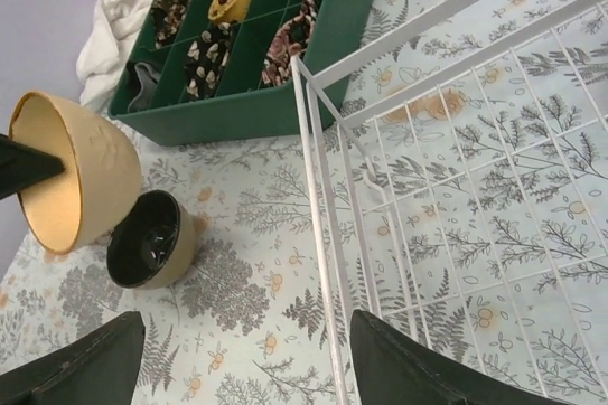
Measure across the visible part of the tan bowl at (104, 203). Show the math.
Actual size ≈ 9.2 cm
Edges: (66, 100), (89, 242)
Apparent size = √((89 - 66)² + (242 - 100)²) = 144 px
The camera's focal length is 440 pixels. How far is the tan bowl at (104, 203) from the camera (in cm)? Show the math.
Distance from the camera = focal length × actual size / apparent size = 440 × 9.2 / 144 = 28.1 cm
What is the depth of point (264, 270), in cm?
43.3
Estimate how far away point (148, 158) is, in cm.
62.7
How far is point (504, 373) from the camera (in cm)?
28.6
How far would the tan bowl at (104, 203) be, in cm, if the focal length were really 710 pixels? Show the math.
Distance from the camera = focal length × actual size / apparent size = 710 × 9.2 / 144 = 45.4 cm
